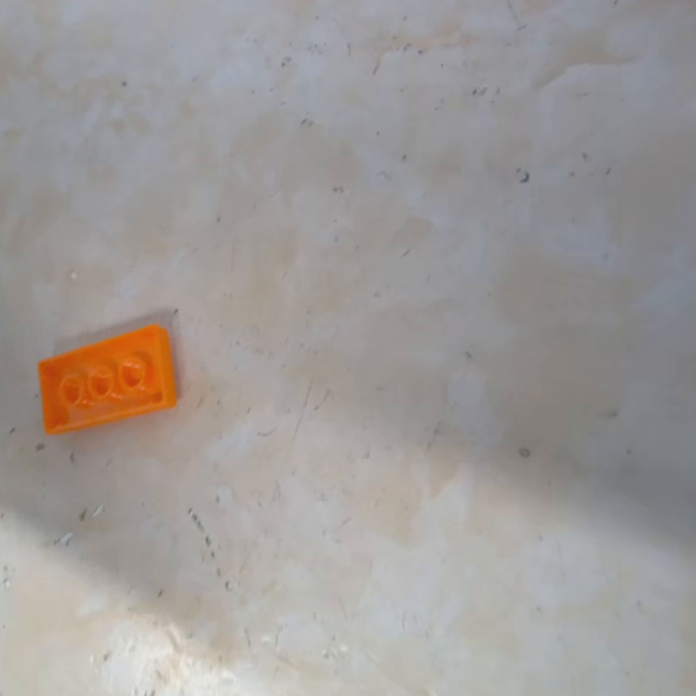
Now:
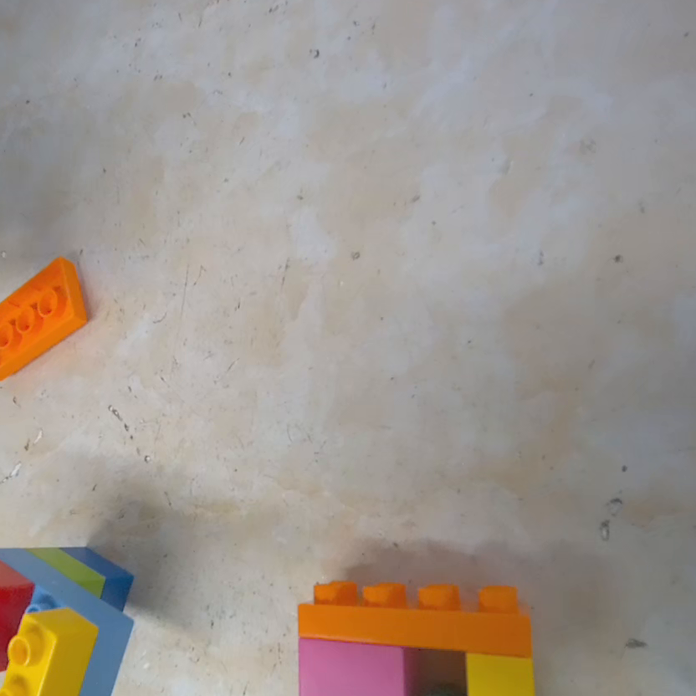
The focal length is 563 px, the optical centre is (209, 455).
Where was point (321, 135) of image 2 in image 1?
[509, 287]
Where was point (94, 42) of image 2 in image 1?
[224, 39]
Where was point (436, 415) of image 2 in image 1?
[581, 667]
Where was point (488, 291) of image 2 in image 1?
[676, 556]
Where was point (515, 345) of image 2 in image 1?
[693, 628]
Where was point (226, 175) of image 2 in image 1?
[376, 289]
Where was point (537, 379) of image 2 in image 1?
out of view
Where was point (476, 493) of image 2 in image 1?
out of view
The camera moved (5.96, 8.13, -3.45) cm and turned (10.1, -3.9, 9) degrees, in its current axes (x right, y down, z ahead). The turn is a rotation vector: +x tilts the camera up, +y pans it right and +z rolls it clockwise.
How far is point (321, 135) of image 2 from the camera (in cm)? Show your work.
In image 1: (509, 287)
Lens distortion: small, but non-square pixels can throw off triangulation
Depth by eye ≈ 21.7 cm
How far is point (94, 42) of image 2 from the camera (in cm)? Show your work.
In image 1: (224, 39)
Lens distortion: small, but non-square pixels can throw off triangulation
Depth by eye ≈ 28.7 cm
